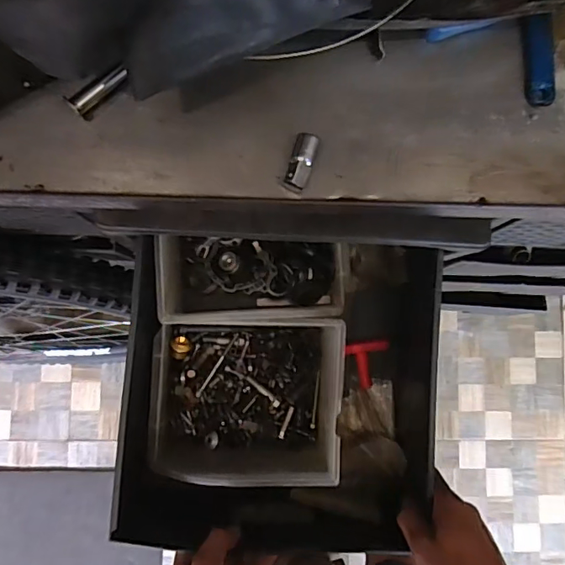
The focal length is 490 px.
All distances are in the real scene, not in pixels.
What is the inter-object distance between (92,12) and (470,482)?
123.0cm

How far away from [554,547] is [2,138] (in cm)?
136.3

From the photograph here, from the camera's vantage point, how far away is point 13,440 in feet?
3.711

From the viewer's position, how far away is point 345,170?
1.142 ft

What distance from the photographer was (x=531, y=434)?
1.177 m

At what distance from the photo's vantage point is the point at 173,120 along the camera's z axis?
344 mm

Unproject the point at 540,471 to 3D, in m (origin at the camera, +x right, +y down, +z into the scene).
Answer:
(0.614, 0.450, 1.168)

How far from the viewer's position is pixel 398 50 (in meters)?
0.356

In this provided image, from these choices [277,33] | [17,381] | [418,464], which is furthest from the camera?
[17,381]

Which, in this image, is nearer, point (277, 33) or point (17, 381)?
point (277, 33)

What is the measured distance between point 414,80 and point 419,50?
0.90 inches

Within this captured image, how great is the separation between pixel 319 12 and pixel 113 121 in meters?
0.159

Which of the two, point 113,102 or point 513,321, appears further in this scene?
point 513,321

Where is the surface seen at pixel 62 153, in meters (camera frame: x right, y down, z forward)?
(-0.152, -0.089, 0.340)

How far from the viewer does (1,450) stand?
1.125 metres

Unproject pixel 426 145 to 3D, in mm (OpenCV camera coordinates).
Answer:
(104, -99, 352)

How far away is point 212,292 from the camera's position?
1.910ft

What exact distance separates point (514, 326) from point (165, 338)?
99.7 centimetres

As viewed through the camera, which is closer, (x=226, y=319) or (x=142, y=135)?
(x=142, y=135)

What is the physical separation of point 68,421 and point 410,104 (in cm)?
108.7

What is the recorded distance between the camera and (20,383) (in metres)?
1.125

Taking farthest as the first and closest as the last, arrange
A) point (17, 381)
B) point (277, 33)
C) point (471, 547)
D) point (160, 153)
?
point (17, 381) > point (471, 547) > point (160, 153) > point (277, 33)

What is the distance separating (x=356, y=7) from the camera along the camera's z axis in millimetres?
293
